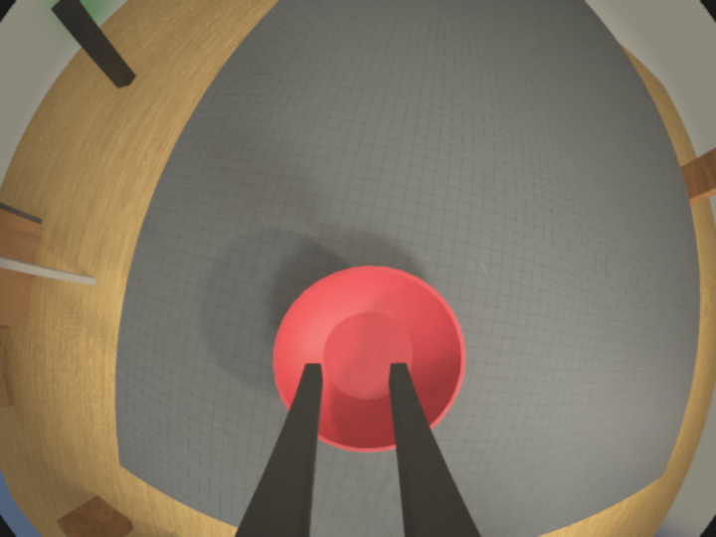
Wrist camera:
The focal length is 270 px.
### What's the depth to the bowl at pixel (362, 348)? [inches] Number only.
7.9

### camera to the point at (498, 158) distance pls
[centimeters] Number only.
23.6

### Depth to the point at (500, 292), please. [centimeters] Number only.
21.4

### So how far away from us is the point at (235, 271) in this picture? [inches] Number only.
8.3

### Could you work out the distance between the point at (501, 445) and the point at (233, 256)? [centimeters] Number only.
30.1

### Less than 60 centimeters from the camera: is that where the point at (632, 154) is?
Yes

